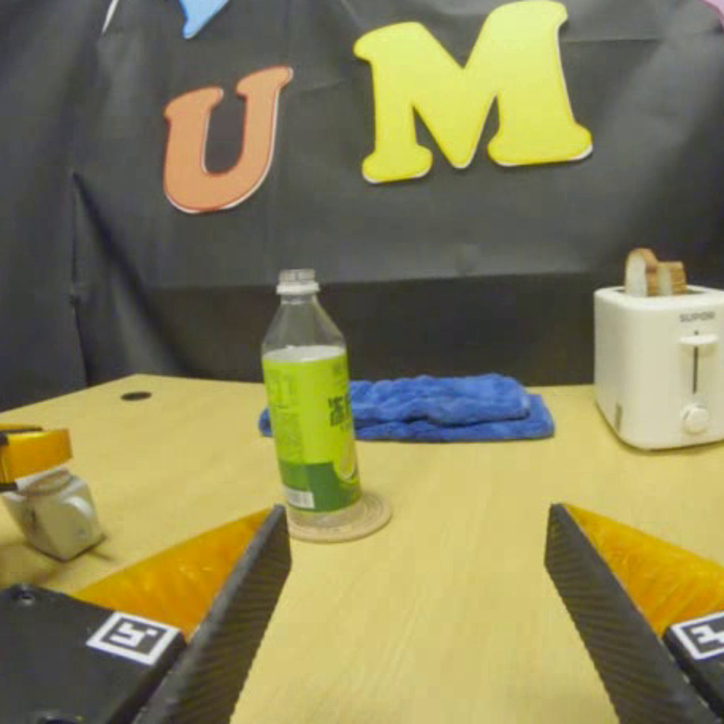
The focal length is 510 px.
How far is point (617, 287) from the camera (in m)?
0.643
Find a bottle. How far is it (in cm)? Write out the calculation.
Position in the image: (306, 373)
Edge pixels: (269, 401), (349, 393)
Size in the image = sqrt((349 - 269)^2 + (401 - 393)^2) = 80 px
True size ≈ 5.6 cm
Distance from the camera = focal length * true size / size in the image = 510 * 5.6 / 80 = 35.7 cm
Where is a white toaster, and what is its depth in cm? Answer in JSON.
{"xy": [664, 338], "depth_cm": 40.7}
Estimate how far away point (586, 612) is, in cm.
9.4
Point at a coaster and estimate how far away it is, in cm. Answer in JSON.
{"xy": [369, 512], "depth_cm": 36.4}
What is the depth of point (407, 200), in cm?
75.9
